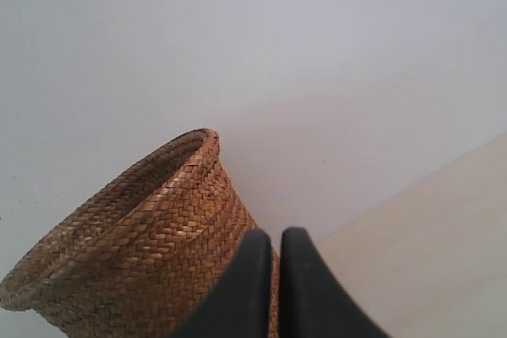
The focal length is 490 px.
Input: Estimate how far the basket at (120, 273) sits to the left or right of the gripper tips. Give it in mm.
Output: Left by 130mm
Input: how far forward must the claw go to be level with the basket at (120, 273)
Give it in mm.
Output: About 252mm
